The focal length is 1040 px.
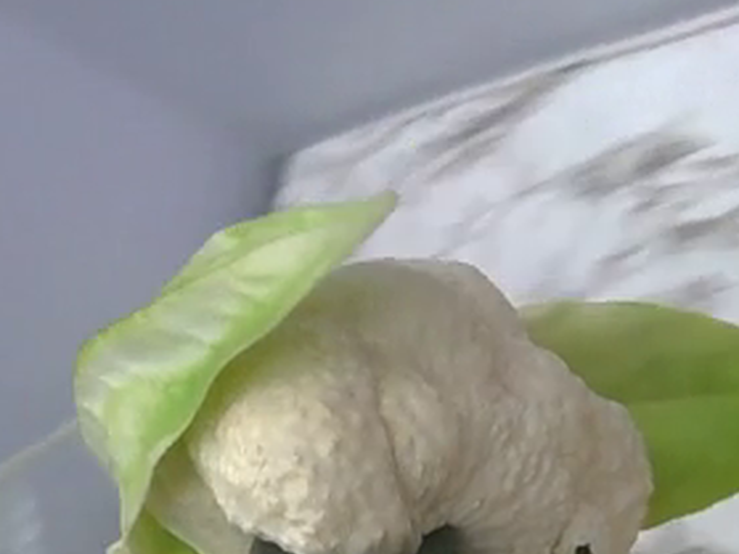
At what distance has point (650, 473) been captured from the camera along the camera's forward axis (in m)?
0.15

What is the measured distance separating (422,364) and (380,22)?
1.978 ft

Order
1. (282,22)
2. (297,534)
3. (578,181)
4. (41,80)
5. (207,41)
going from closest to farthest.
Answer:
(297,534), (578,181), (282,22), (207,41), (41,80)

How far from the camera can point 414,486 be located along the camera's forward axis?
0.12 m

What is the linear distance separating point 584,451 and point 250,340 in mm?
48

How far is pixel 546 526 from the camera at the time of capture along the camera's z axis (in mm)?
135

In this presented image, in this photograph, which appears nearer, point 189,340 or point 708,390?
point 189,340

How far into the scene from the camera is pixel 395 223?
74.9 centimetres

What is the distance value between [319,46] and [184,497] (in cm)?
66.0

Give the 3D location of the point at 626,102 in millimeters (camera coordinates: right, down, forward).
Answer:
(149, -100, 610)

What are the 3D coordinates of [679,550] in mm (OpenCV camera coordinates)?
(142, 124, 458)

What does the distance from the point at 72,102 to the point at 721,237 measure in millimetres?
562

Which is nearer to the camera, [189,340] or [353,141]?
[189,340]

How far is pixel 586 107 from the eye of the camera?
636mm

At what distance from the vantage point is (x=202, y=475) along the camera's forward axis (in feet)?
0.43

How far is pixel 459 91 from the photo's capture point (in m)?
0.75

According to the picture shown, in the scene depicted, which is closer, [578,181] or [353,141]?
[578,181]

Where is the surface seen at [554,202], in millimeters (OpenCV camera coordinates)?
(111, -43, 624)

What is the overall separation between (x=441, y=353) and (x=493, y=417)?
0.035 feet

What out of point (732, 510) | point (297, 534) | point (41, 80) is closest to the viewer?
point (297, 534)

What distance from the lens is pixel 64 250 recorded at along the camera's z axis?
33.80 inches

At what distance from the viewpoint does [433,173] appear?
737 millimetres

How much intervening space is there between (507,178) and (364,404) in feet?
1.82
